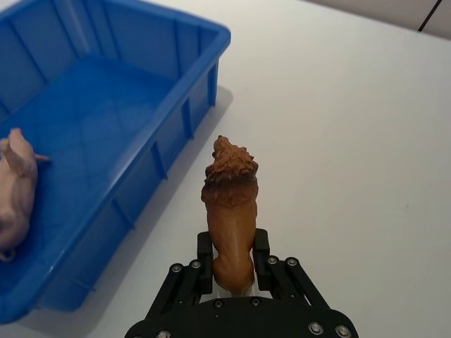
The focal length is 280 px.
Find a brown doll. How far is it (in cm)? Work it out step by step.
Position in the image: (232, 204)
Endpoints: (225, 290), (232, 143)
Size in the image = √((232 - 225)² + (290 - 143)²) = 147 px
Physical size ≈ 8.3 cm
Depth = focal length · physical size / size in the image = 280 · 8.3 / 147 = 15.8 cm
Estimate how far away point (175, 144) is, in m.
0.227
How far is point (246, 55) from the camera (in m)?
0.332
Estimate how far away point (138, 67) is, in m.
0.300
